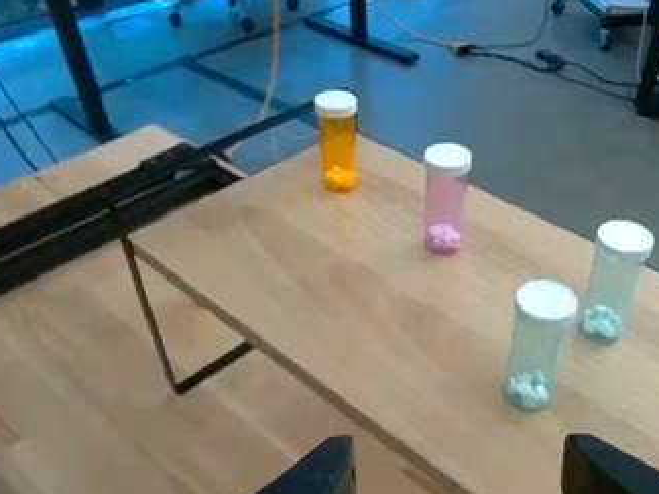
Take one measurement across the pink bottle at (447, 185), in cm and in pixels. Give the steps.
True size: about 6.6 cm
Opposite edges: (447, 143), (447, 255)
Size in pixels = 255 - 143 = 112 px
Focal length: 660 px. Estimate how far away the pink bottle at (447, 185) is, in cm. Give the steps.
Distance from the camera = focal length * true size / size in pixels = 660 * 6.6 / 112 = 38.9 cm
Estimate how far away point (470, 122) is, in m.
2.70
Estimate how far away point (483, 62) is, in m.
3.15
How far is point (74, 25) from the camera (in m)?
2.31
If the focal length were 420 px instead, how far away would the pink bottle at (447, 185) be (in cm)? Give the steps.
Distance from the camera = focal length * true size / size in pixels = 420 * 6.6 / 112 = 24.8 cm
